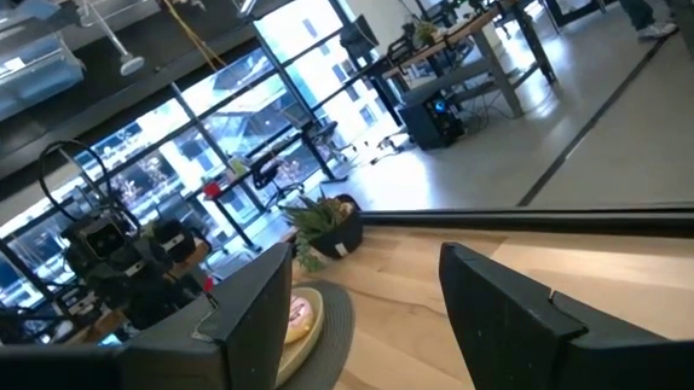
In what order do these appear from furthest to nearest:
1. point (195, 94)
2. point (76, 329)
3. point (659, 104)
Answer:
point (195, 94)
point (659, 104)
point (76, 329)

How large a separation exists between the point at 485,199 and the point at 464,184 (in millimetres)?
339

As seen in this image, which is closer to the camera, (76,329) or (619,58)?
(76,329)

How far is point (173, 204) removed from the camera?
13.292 feet

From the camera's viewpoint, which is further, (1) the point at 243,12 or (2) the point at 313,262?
(1) the point at 243,12

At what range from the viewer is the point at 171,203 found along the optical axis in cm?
404.6

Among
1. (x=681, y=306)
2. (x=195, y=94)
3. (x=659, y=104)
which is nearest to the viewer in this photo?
(x=681, y=306)

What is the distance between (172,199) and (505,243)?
4.14 m

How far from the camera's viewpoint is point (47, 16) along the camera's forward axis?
2598 millimetres

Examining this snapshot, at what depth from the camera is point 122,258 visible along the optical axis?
53.6 cm

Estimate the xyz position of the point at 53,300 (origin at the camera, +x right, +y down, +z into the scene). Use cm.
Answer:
(-146.1, 52.4, 189.7)

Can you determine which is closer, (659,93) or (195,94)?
(659,93)

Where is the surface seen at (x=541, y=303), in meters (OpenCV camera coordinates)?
(0.036, 0.020, 0.073)

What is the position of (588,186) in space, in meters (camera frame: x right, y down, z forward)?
(1.129, -0.040, 1.864)

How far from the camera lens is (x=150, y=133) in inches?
156.82

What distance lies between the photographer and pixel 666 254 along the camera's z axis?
0.30 meters

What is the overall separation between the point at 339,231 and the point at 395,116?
13.005 feet

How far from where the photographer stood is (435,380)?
32.7cm

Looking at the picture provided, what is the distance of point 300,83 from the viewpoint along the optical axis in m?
4.66

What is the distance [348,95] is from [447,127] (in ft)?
5.59

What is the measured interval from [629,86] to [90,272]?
303.6 centimetres

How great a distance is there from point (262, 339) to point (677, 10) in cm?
315.9

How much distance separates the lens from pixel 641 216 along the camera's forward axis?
12.96 inches
